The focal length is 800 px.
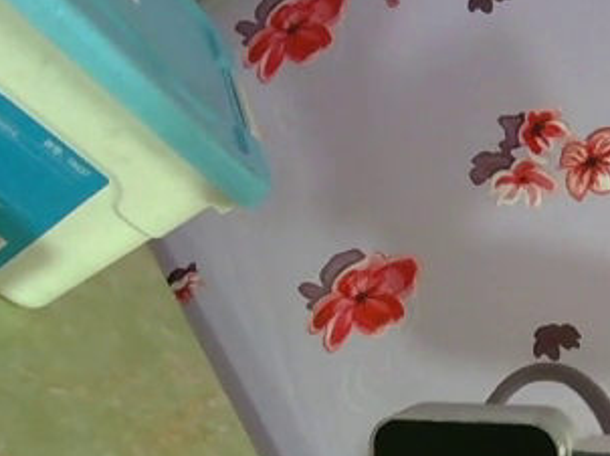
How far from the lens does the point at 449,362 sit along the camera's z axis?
0.70 meters

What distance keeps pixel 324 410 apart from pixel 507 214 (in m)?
0.25

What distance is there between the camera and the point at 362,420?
719mm

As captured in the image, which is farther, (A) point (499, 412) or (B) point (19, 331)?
(B) point (19, 331)

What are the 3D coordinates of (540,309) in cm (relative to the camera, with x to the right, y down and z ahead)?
(20.6, 7.1, 67.5)

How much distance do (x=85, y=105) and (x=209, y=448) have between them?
0.30 m

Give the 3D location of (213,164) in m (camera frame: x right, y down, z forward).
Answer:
(-0.050, -0.035, 0.463)

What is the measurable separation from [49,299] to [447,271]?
13.57 inches

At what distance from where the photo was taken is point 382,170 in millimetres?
756

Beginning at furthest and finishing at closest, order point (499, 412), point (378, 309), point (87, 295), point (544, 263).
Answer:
point (378, 309) > point (544, 263) > point (87, 295) > point (499, 412)

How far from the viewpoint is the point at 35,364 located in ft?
1.69

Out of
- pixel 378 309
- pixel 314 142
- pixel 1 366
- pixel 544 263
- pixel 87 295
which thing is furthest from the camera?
pixel 314 142

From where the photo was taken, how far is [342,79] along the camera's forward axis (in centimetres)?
78.8

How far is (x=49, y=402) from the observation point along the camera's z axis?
0.50m

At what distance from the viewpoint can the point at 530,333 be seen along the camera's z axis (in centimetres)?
67.5

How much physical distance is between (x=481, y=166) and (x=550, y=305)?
14.2cm

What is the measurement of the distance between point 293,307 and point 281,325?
2.1 centimetres

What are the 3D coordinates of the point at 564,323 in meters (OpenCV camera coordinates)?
(0.225, 0.083, 0.665)

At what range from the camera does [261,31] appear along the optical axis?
831 mm

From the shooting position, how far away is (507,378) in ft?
2.19

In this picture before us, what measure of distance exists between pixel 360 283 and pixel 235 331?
0.448 feet

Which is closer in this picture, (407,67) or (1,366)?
(1,366)

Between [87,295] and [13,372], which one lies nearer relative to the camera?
[13,372]
